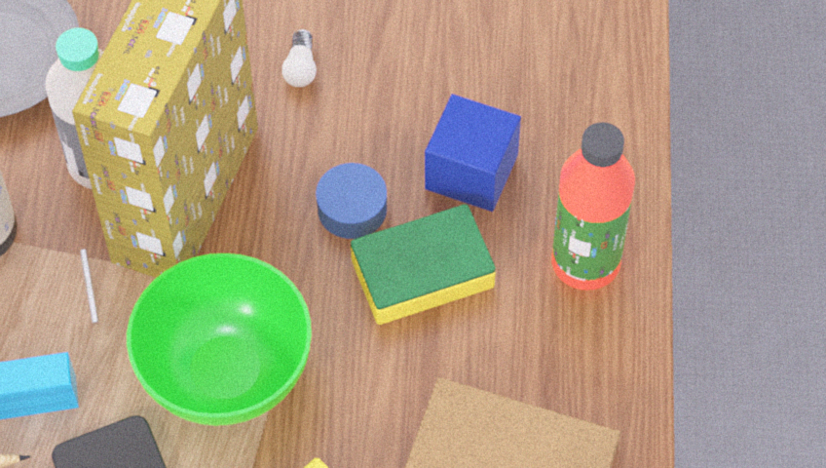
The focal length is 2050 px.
**Question:** Give me the depth of the bulb seen at column 300, row 60. [meters] Just the number.
**Answer:** 1.66

**Question:** Need depth of the cylinder seen at column 352, row 200 from the camera. [meters] Just the number.
**Answer:** 1.60

**Question:** So how far is the point at column 471, row 181 from the point at column 108, row 214, in meters? Just the number.
**Answer:** 0.28

**Question:** What's the spatial distance between the bulb seen at column 300, row 60 and the point at column 169, row 171, in meters? Just the number.
**Answer:** 0.23

